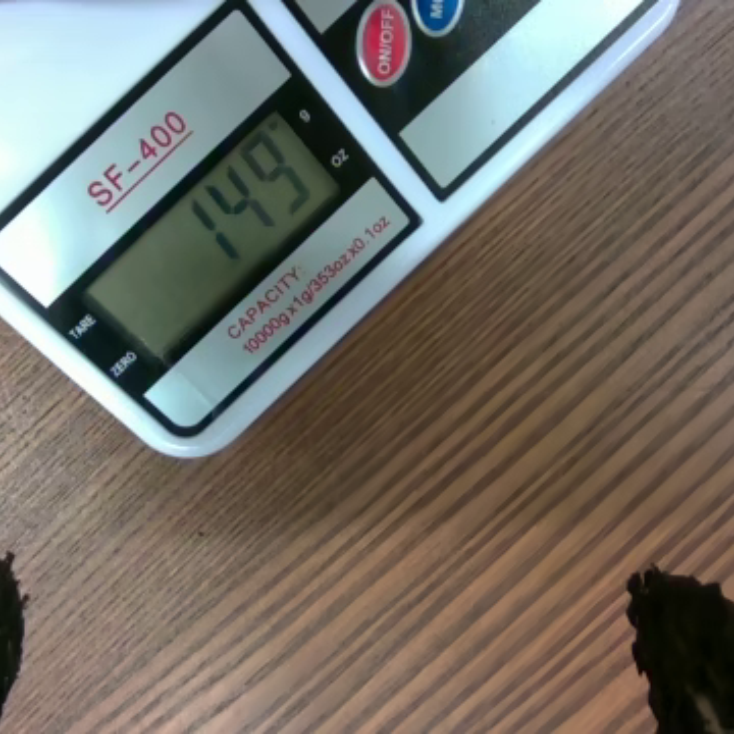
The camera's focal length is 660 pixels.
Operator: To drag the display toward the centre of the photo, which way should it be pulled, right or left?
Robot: right
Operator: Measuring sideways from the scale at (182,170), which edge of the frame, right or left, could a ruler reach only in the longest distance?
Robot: right
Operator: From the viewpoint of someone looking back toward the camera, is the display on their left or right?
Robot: right
